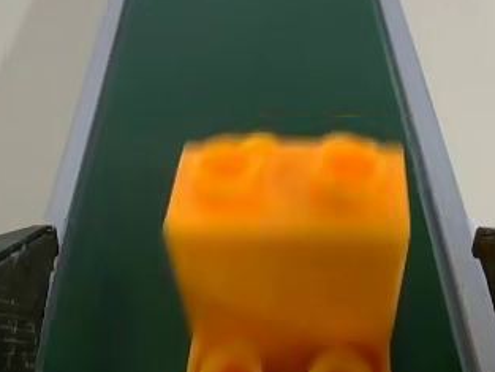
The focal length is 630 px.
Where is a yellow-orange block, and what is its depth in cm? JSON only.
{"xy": [287, 290], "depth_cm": 9.2}
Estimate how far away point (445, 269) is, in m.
0.117
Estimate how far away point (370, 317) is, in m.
0.093
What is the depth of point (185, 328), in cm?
11.4
